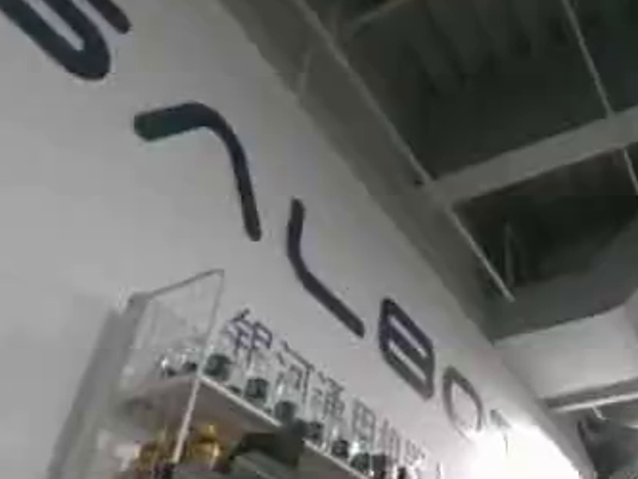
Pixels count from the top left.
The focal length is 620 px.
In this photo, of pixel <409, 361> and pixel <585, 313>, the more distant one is pixel <585, 313>.
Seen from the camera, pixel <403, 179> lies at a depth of 2.54 meters.
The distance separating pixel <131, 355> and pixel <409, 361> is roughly 1.12 meters.
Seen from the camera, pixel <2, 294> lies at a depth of 1.11 meters.
